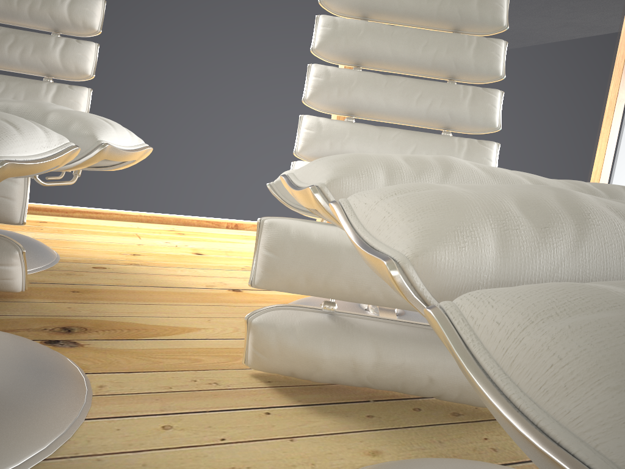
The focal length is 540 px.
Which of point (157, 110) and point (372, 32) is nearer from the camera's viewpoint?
point (372, 32)

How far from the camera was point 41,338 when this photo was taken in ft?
3.39

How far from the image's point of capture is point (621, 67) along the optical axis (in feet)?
11.0

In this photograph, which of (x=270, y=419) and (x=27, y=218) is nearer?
(x=270, y=419)

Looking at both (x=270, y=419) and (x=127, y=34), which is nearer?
(x=270, y=419)

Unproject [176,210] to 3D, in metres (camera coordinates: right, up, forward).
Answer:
(-0.62, 0.04, 2.47)

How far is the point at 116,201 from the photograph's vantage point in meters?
2.37

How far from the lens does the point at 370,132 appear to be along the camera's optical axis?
148cm

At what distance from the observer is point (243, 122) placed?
252 cm

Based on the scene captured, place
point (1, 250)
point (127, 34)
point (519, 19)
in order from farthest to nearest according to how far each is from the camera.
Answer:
point (519, 19), point (127, 34), point (1, 250)

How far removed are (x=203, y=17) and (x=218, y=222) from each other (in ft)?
3.01

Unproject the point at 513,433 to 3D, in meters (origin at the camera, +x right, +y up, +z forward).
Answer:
(0.07, -0.08, 0.19)

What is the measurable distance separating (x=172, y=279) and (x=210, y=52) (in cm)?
125

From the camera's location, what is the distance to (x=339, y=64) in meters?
1.61

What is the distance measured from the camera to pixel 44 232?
1.93 m

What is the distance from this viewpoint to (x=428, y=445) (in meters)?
0.84

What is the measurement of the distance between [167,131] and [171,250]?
0.70 meters

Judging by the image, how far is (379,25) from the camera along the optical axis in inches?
61.2

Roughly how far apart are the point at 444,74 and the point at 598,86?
2.25 metres

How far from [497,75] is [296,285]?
101cm

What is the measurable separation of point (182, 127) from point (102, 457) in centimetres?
189

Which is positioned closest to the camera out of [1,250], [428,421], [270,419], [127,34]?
[270,419]

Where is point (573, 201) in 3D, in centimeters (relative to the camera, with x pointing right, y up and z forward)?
(17, 1, 35)
